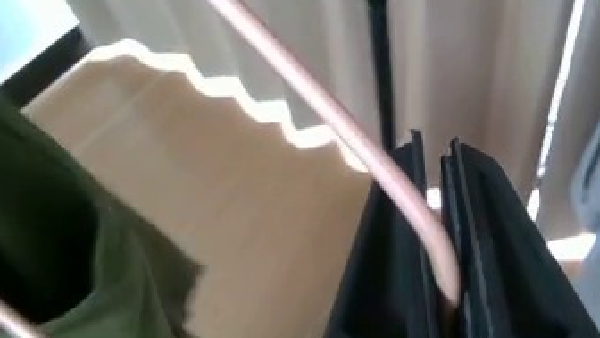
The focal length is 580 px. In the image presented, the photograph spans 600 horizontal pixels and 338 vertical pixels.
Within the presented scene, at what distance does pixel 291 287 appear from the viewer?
1117 mm

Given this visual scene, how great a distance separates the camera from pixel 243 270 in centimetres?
115.9

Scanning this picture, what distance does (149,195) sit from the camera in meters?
1.31

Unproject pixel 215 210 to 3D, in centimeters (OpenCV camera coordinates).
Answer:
(-17.0, 8.6, 124.7)

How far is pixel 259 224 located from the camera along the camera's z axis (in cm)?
120.3

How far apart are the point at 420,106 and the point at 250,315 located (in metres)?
0.52

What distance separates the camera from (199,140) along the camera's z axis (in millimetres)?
1355

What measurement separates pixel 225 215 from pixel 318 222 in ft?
0.65

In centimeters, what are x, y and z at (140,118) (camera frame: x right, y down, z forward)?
(-36.3, -11.6, 142.6)

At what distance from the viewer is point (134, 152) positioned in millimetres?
1376

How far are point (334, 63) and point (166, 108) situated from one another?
0.58 metres

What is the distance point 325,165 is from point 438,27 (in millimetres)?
562

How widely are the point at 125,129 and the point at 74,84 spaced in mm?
221

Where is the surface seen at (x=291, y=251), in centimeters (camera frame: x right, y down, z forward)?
(-1.2, 16.2, 115.7)

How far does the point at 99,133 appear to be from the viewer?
1.43m

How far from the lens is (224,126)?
4.457 ft

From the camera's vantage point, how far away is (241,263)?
3.837 ft
